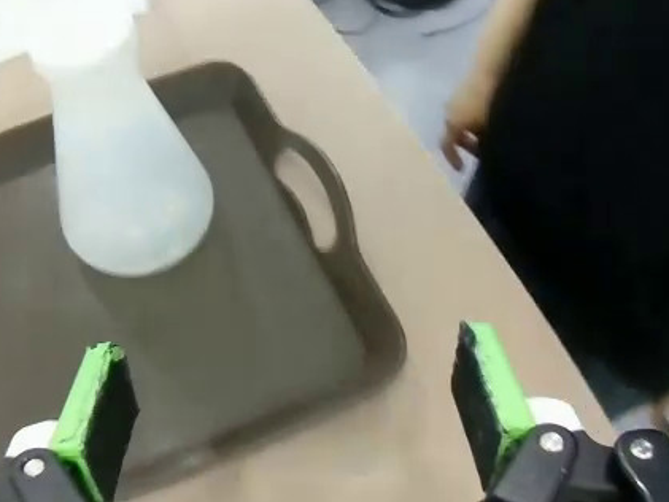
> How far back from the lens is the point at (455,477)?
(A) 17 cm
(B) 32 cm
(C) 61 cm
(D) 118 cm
B
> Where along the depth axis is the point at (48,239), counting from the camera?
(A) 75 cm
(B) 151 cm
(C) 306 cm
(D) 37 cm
D
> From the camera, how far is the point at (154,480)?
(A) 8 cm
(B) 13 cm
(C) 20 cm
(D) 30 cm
D
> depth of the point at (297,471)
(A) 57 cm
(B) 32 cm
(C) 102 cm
B
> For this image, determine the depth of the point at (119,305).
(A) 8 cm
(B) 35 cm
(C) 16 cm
B
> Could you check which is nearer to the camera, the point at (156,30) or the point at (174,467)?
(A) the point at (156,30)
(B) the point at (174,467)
B
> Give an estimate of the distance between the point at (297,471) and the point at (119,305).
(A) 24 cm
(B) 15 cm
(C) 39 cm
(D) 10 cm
B
